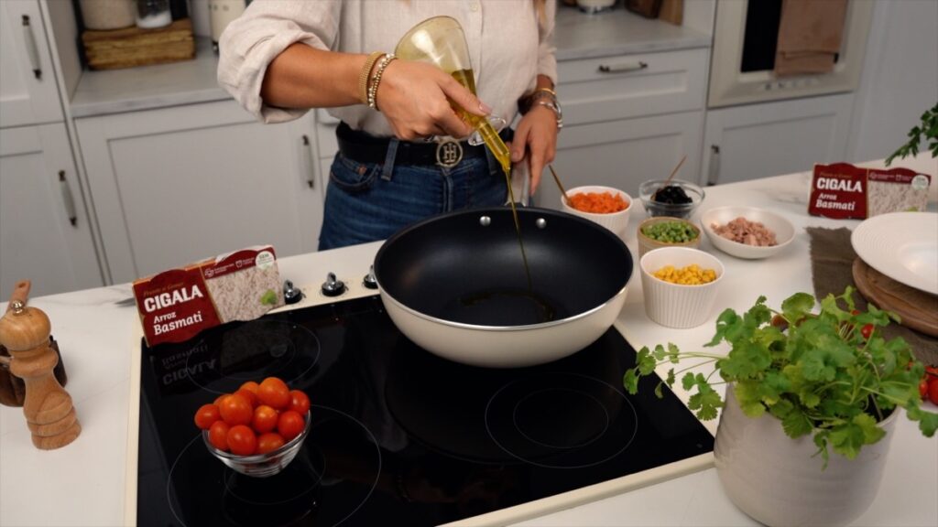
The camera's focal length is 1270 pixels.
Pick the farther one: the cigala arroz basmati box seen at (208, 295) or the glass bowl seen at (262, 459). The cigala arroz basmati box is further.
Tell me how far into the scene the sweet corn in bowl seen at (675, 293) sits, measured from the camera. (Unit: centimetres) Somewhere near 142 centimeters.
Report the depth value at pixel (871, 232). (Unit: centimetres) Approximately 154 centimeters.
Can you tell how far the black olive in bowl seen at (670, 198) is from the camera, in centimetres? Around 167 centimeters.
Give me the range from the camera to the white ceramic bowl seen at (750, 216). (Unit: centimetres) 166 centimeters, roughly.
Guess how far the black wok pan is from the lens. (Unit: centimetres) Close to 150 centimeters.
